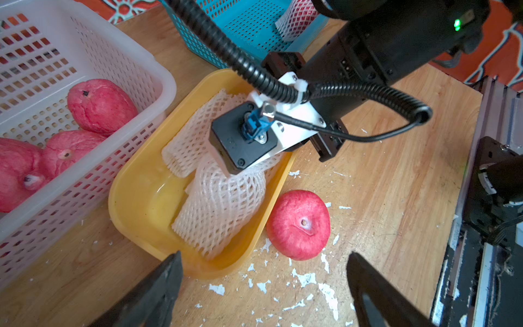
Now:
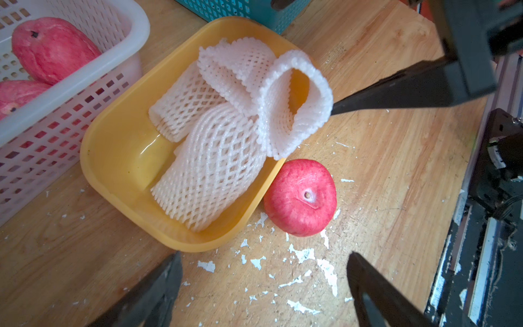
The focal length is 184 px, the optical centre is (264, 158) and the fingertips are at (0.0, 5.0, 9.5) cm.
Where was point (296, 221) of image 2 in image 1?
[292, 245]
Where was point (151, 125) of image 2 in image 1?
[163, 164]
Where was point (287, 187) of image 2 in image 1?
[285, 215]
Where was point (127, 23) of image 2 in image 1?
[159, 85]
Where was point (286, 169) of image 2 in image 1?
[286, 198]
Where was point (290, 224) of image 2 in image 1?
[287, 248]
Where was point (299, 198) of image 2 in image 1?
[296, 225]
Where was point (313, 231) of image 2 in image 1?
[309, 256]
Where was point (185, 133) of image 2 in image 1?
[193, 168]
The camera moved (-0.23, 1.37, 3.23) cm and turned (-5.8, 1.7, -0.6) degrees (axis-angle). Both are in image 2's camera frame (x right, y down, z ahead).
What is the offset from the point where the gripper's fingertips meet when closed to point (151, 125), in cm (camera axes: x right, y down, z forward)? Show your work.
Same point in image 1: (163, 164)
Lens distortion: small, but non-square pixels can throw off triangulation
Depth by eye ≈ 21.9 cm
Right of the camera ≈ -13.6 cm
Down from the camera ≈ -3.6 cm
From the fingertips = (right, down, depth) − fingertips = (-13.6, -3.6, 21.9) − (0.0, 5.0, 9.5) = (-13.6, -8.6, 12.4) cm
Is that point where the fingertips would close? no
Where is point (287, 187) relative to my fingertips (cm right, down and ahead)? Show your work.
Same point in image 1: (285, 215)
Lens distortion: small
With the camera's turn undone = (285, 215) rotated by (5.8, -1.7, 0.6) degrees = (279, 195)
Disparity in x = 279 − 287 = -8 px, too small to triangulate
Depth by eye ≈ 16.6 cm
Right of the camera = (x − centre x) × depth ÷ focal length = (287 − 264) × 16.6 ÷ 184 = 2.1 cm
Down from the camera = (y − centre y) × depth ÷ focal length = (187 − 158) × 16.6 ÷ 184 = 2.6 cm
From the fingertips = (right, down, depth) − fingertips = (2.1, 2.6, 16.6) − (0.0, 5.0, 9.5) = (2.1, -2.4, 7.1) cm
Is that point where the fingertips would close? no
